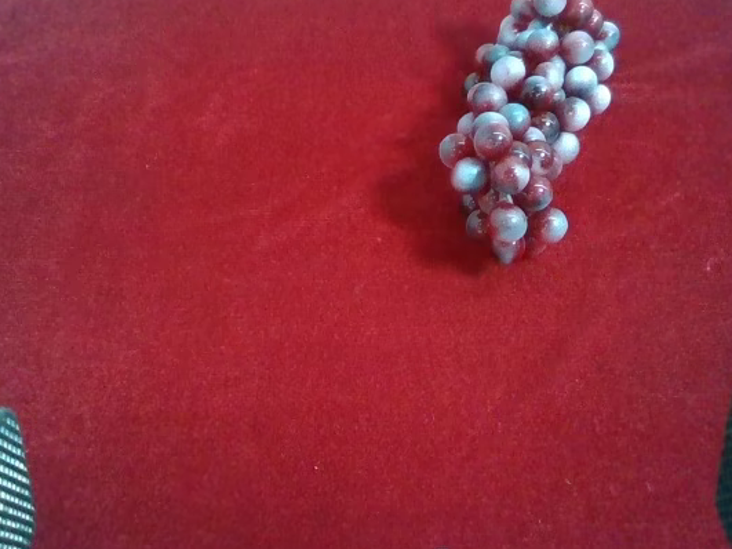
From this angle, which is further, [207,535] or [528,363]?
[528,363]

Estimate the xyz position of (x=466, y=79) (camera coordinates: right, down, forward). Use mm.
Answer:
(58, -113, 487)

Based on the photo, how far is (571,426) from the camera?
0.39 metres

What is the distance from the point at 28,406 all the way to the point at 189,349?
0.249 ft

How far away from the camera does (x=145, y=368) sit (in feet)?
1.31

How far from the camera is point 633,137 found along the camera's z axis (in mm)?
497

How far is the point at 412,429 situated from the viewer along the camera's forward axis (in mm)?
386

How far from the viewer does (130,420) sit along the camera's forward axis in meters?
0.38

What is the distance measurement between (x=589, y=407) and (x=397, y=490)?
0.10 meters

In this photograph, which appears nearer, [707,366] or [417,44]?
[707,366]

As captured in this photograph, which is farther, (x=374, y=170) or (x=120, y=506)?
(x=374, y=170)

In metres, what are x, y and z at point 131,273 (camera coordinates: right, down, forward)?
(-0.120, 0.000, 0.429)

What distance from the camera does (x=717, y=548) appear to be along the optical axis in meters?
0.36

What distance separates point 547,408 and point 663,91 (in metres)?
0.23

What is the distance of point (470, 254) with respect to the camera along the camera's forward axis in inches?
17.48

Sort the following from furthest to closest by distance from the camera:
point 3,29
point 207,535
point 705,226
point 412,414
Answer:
1. point 3,29
2. point 705,226
3. point 412,414
4. point 207,535

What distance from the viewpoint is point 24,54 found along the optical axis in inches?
20.32

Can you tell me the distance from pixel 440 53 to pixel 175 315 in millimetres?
243

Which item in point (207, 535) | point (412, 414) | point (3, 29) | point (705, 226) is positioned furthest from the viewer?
point (3, 29)

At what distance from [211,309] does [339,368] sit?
7.2cm

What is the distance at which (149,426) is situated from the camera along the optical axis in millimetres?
382

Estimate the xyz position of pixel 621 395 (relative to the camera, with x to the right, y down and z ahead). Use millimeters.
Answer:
(120, 57, 402)

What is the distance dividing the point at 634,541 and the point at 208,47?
0.37 metres
